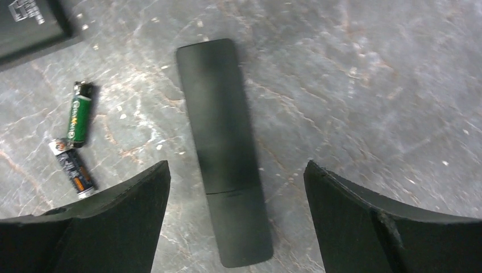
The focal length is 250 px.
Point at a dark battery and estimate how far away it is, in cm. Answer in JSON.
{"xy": [66, 154], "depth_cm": 15.8}
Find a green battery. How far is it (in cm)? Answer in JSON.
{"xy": [82, 88], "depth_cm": 15.4}
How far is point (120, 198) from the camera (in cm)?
8.9
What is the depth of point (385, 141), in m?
0.173
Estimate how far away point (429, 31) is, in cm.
16.4
